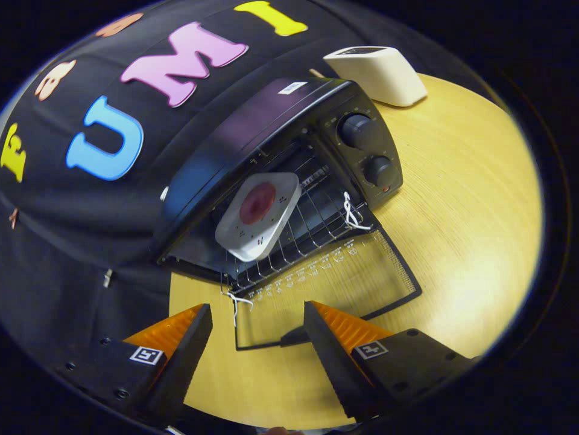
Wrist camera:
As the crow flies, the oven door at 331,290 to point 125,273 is 0.916 m.
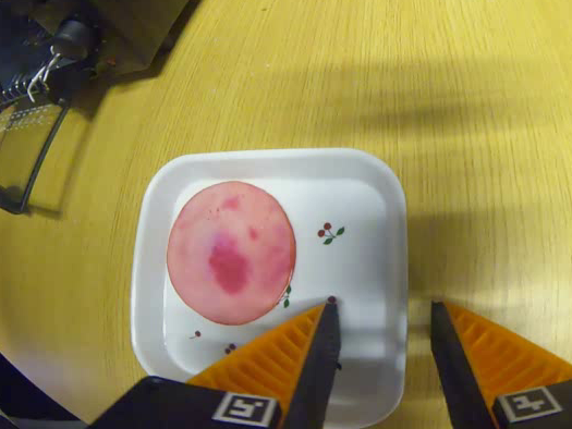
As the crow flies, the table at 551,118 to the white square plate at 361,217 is 0.123 m.
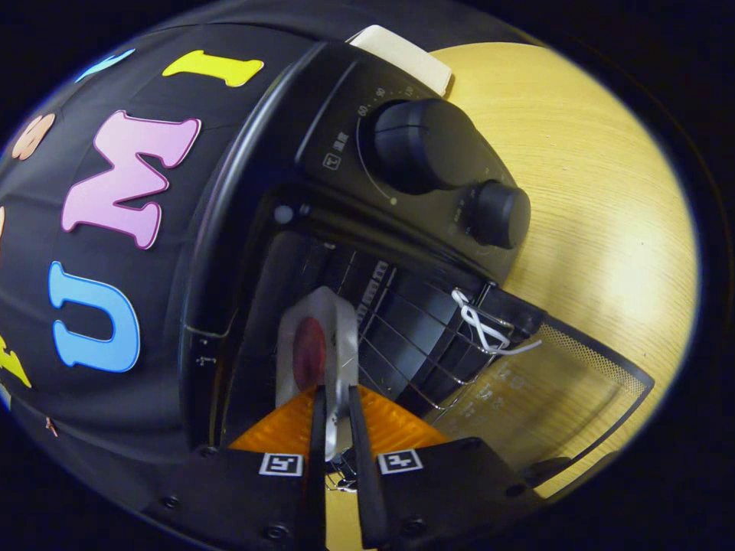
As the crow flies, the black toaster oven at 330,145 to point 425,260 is 0.069 m.
